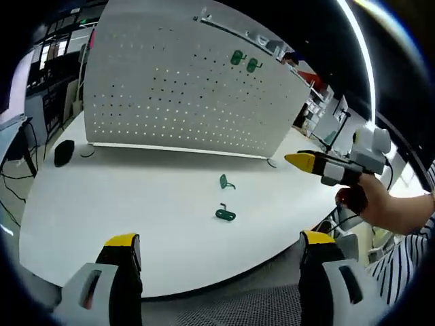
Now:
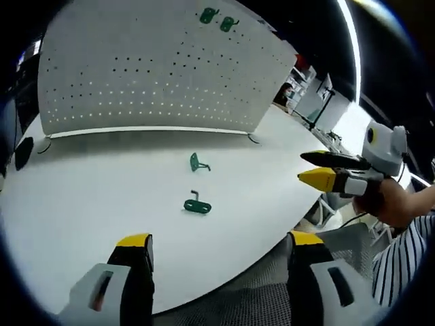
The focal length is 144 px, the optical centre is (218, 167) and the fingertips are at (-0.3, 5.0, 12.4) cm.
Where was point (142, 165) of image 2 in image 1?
[180, 180]
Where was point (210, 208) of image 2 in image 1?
[235, 216]
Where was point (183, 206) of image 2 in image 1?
[215, 214]
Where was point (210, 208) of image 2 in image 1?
[234, 217]
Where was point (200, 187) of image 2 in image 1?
[227, 201]
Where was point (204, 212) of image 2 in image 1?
[230, 219]
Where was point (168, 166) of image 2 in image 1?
[202, 183]
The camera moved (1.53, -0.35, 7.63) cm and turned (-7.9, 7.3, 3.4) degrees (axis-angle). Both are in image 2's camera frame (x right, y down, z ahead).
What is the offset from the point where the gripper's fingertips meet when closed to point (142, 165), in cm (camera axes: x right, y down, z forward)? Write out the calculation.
Match in image 1: (180, 180)
Lens distortion: too large to triangulate
Estimated depth ≈ 25.4 cm
Right of the camera ≈ -14.9 cm
Down from the camera ≈ -0.4 cm
From the fingertips = (right, down, depth) - fingertips = (-14.9, -0.4, 25.4) - (-0.3, 5.0, 12.4) = (-14.6, -5.4, 13.0) cm
Between the fingers? no
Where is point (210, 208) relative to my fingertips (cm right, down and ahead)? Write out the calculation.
Match in image 1: (235, 216)
Lens distortion: too large to triangulate
Estimated depth ≈ 23.0 cm
Right of the camera ≈ -1.4 cm
Down from the camera ≈ 6.7 cm
From the fingertips = (right, down, depth) - fingertips = (-1.4, 6.7, 23.0) - (-0.3, 5.0, 12.4) = (-1.1, 1.7, 10.6) cm
Between the fingers? no
